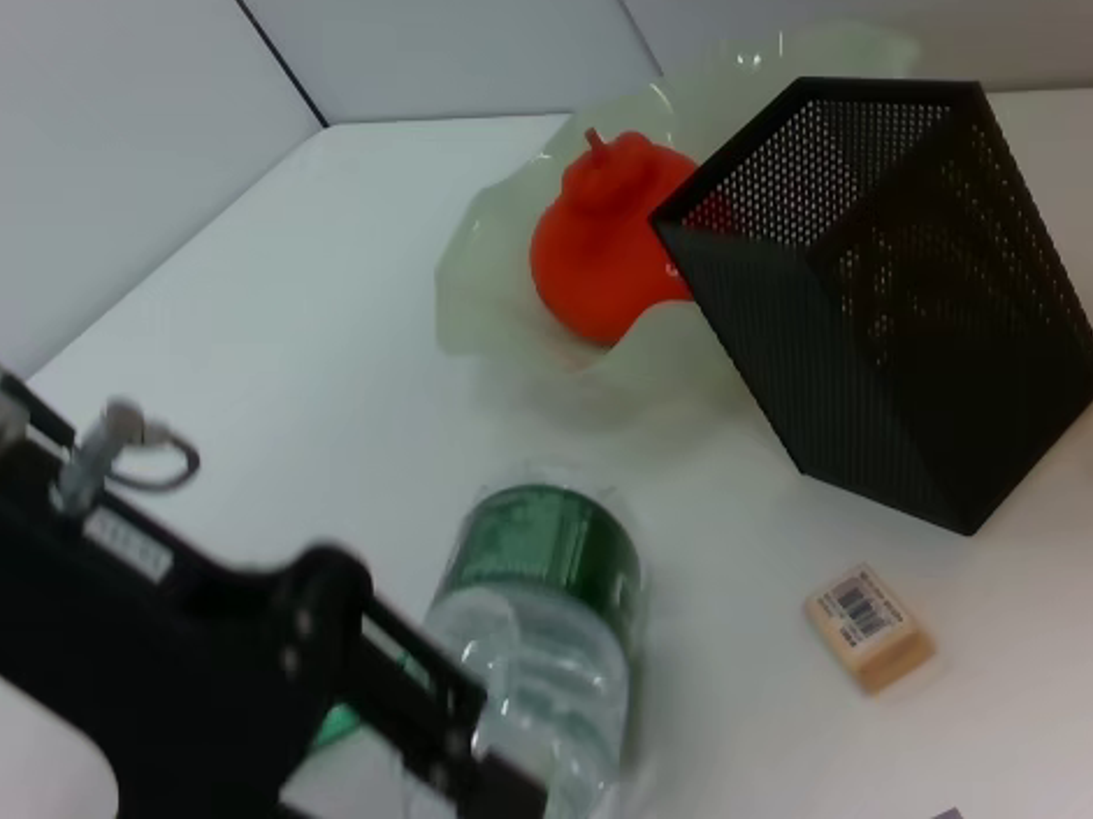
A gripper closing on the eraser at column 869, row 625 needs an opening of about 2 cm.
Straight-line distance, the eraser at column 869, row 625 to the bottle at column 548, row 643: 9 cm.
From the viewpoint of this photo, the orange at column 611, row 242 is 57 cm away.
